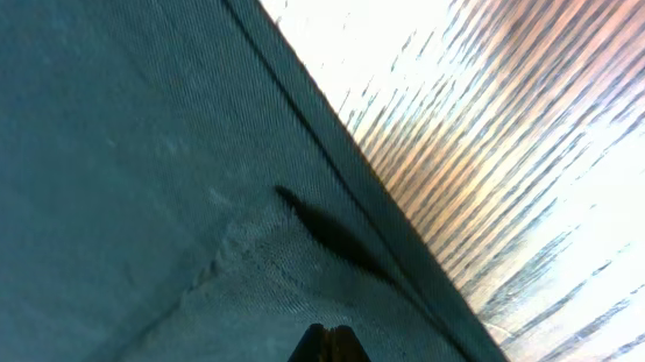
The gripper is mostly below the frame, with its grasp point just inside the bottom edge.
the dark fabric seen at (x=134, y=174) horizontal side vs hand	left
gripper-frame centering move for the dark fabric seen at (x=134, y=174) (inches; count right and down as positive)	[-3, -1]
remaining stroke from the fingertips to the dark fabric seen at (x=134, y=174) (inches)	2
